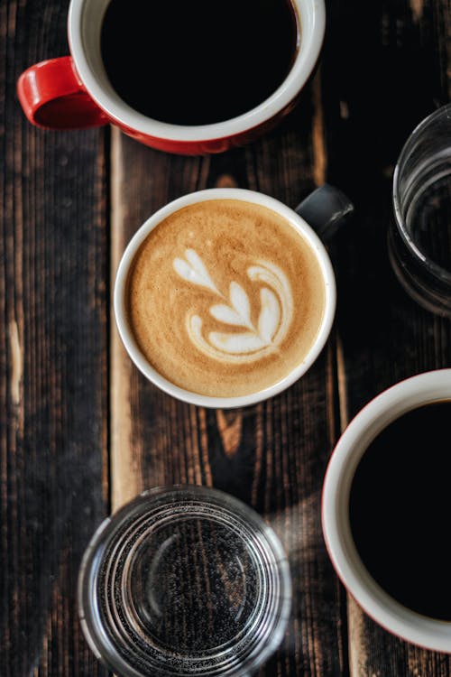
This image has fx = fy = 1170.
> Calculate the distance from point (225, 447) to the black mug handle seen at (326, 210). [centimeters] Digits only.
11.3
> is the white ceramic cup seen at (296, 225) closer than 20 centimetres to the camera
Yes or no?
No.
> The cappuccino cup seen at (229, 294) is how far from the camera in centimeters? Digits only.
49.3
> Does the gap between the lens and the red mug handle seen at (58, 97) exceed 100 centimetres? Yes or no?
No.
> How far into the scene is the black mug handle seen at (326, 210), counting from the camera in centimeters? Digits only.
48.5
